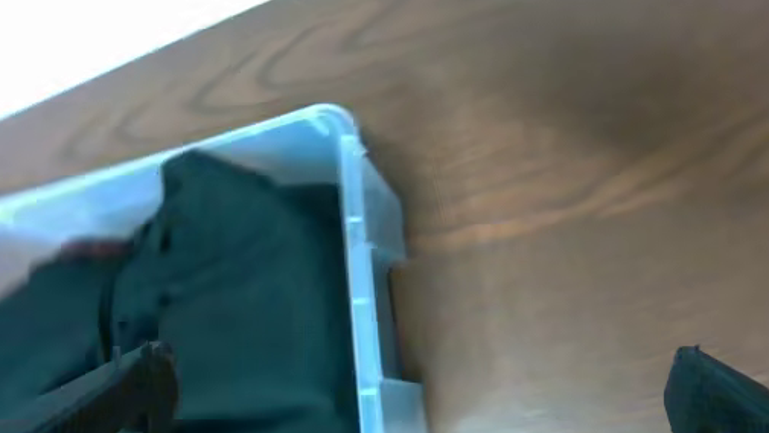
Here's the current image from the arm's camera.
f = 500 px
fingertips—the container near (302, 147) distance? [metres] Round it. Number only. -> 0.29
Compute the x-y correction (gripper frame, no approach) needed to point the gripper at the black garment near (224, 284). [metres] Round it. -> left 0.13 / down 0.11
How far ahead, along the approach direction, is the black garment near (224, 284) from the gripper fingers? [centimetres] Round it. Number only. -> 20
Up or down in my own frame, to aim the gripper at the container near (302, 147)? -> down
